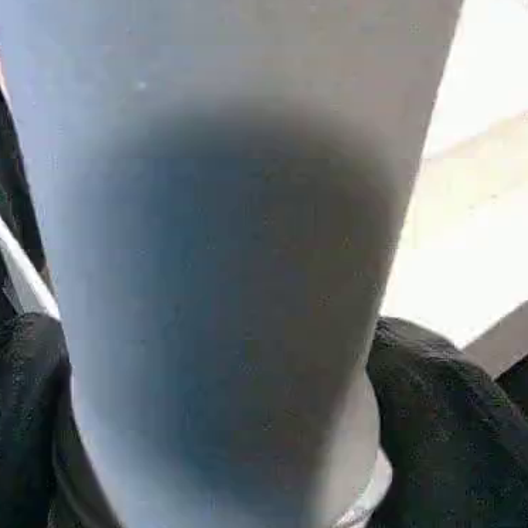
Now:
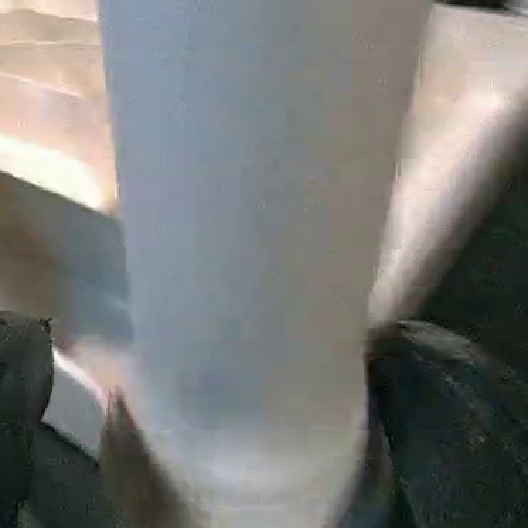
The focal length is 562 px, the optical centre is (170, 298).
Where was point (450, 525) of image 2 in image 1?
on the gripper
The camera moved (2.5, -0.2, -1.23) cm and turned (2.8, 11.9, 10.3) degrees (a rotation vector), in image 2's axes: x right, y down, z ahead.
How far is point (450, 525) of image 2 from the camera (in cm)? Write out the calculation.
Same point in image 1: it moves with the camera, so can't triangulate
Estimated depth ≈ 7.4 cm
